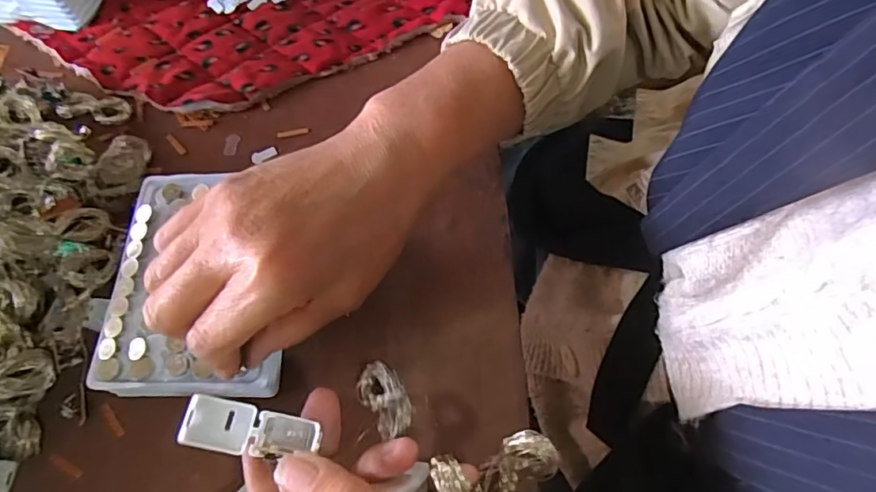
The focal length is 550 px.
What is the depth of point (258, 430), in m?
0.222
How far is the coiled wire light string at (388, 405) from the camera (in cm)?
28.7
